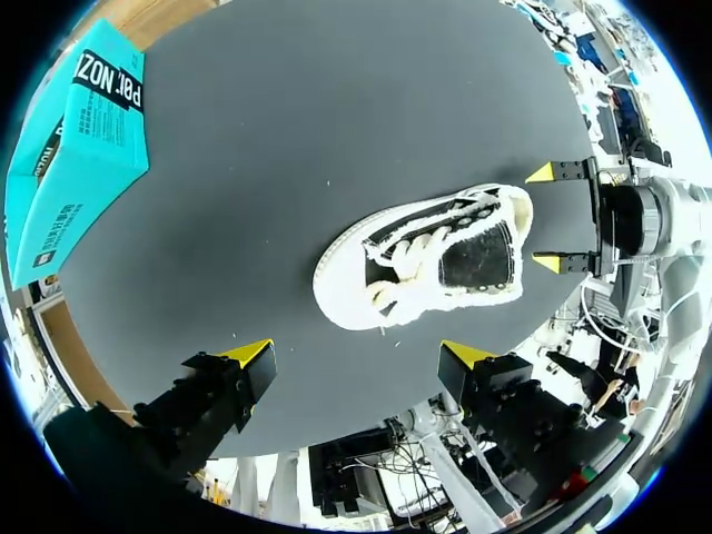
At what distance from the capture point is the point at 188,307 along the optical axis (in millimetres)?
217

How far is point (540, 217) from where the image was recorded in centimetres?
28.4

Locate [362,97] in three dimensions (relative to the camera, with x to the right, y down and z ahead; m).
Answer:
(0.004, -0.177, 0.210)

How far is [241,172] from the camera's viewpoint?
20.4cm

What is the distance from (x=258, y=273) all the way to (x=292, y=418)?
217 millimetres

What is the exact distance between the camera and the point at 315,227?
229 mm

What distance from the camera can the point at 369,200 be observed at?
9.21 inches

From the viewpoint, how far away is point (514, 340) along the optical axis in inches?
12.67

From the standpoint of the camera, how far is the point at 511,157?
0.255 meters

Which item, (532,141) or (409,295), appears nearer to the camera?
(409,295)

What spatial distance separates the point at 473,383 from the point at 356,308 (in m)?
0.138

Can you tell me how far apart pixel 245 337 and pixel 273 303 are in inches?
2.27

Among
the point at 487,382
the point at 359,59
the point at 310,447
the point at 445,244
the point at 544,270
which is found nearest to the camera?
the point at 487,382

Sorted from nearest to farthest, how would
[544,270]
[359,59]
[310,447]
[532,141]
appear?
[359,59]
[532,141]
[544,270]
[310,447]

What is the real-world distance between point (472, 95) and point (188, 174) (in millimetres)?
360

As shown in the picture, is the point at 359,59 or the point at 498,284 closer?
the point at 498,284

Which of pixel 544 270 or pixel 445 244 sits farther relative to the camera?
pixel 544 270

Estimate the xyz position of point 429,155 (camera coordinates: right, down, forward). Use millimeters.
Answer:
(80, -119, 235)

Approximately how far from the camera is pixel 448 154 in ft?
0.784

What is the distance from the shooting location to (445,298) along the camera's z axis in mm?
172

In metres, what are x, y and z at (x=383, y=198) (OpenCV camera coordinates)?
(0.026, -0.065, 0.236)

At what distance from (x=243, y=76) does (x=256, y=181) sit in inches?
5.35

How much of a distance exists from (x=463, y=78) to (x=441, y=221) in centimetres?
23.0
